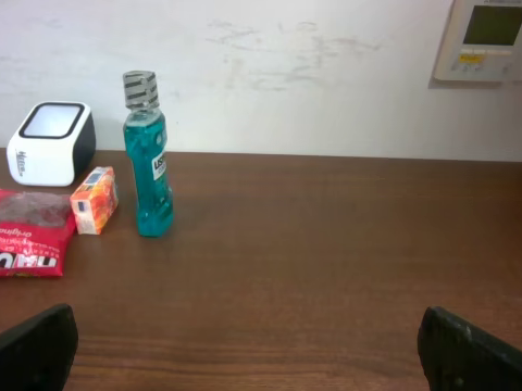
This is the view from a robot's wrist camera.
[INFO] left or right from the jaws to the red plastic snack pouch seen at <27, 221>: left
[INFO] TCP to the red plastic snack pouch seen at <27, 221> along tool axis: 24.8 cm
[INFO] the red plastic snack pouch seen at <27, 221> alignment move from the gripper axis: 23.0 cm to the left and 10.6 cm down
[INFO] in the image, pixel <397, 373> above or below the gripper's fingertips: below
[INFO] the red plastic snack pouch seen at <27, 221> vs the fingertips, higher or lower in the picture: higher
